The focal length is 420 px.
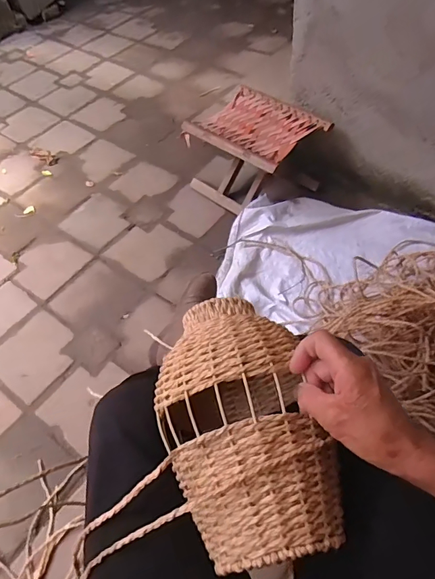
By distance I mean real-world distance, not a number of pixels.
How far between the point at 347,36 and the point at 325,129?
221 millimetres

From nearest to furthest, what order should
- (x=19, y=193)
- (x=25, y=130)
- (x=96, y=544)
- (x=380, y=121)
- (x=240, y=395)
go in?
(x=96, y=544)
(x=240, y=395)
(x=380, y=121)
(x=19, y=193)
(x=25, y=130)

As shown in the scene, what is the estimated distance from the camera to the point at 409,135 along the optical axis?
1128mm

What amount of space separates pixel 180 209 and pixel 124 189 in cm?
21.9

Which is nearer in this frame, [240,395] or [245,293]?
[240,395]

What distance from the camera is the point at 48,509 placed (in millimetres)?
810

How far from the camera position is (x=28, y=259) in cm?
123.3

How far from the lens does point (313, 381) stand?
0.389m

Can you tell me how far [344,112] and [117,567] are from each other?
1179 millimetres

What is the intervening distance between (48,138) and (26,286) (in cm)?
72.4

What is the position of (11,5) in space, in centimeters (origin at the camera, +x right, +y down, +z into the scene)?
(-105.0, -144.5, 215.4)

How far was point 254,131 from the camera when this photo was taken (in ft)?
3.834

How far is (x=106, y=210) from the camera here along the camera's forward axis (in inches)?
52.63

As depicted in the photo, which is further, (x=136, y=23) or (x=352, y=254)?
(x=136, y=23)

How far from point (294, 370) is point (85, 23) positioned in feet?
8.183

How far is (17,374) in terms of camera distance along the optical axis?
1011 mm

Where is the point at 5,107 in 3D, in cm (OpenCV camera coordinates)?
(-88.6, -76.2, 177.1)

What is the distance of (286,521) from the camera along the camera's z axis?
0.341 meters

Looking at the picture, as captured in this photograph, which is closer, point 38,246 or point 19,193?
point 38,246

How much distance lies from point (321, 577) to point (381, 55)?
1086 mm

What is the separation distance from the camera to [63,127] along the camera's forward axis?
1.647 m

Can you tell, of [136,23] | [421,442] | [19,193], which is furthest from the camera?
[136,23]

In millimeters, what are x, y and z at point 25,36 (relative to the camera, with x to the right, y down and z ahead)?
(-1008, -1331, 2221)
